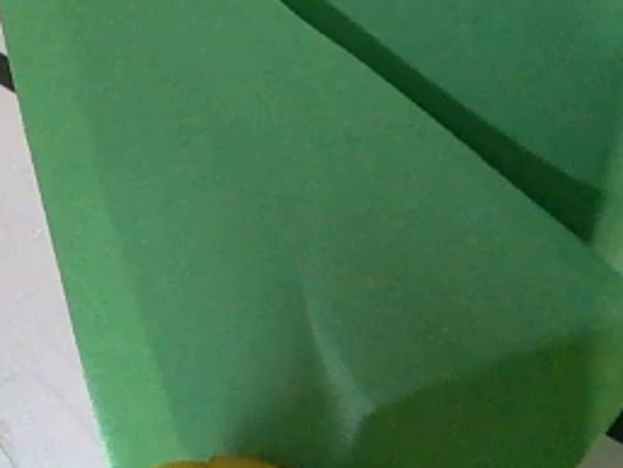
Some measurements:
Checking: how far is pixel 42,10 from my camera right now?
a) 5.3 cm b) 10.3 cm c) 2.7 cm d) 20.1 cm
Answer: b)
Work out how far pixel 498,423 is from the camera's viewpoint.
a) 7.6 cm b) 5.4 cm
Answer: a)
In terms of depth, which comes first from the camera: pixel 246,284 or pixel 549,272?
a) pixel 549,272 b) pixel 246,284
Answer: a)
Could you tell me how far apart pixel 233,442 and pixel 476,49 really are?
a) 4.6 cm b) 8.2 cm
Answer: a)
